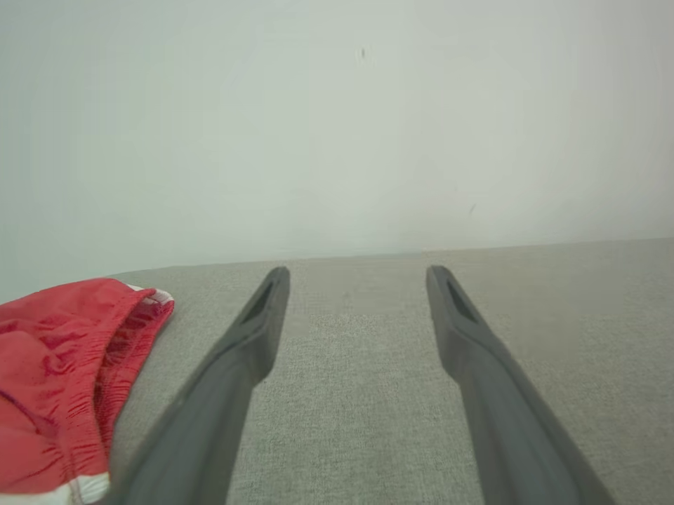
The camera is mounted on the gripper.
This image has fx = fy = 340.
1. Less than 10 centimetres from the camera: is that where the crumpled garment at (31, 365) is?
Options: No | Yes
No
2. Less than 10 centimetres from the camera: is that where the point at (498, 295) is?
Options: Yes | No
No
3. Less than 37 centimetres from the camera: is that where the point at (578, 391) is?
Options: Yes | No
Yes
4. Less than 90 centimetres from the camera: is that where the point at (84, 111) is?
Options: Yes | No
Yes
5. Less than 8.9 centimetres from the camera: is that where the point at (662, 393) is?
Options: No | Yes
No
